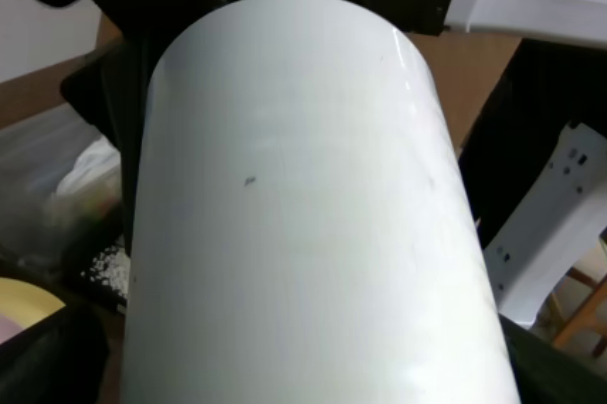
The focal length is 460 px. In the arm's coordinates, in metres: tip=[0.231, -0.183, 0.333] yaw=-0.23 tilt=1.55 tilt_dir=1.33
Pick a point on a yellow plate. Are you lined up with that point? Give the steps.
Yellow plate: at (4, 296)
Spot straight below the gripper: (277, 326)
Error right in the image ≈ -0.171 m
Error up in the image ≈ 0.261 m
Image right, in the arm's axes = (cos(yaw), sin(yaw)) = (cos(-0.23), sin(-0.23)) = (0.974, -0.228)
Image up, in the arm's axes = (-sin(yaw), cos(yaw)) = (0.228, 0.974)
Move = error right × image right + error up × image up = -0.171 × (0.974, -0.228) + 0.261 × (0.228, 0.974) = (-0.107, 0.293) m
New position = tip + move = (0.231, -0.183) + (-0.107, 0.293) = (0.124, 0.110) m
Distance to move = √((-0.107)² + 0.293²) = 0.312 m
Lined up (within 0.02 m)? 0.312 ≥ 0.02, so no
